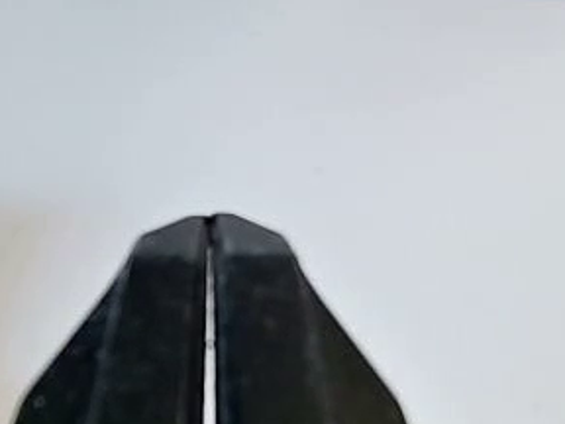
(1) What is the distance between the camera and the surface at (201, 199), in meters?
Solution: Roughly 0.191 m.
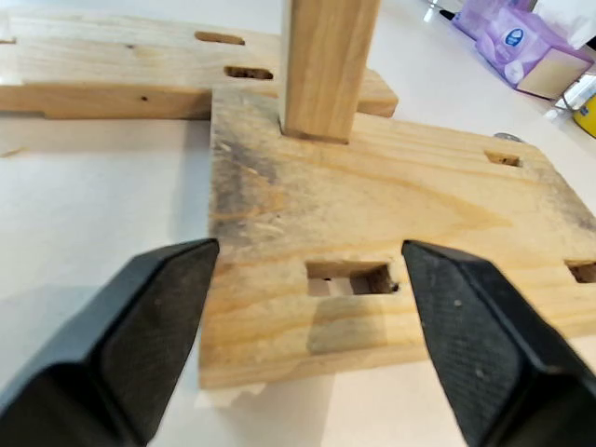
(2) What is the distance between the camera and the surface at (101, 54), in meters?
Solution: Roughly 0.153 m.
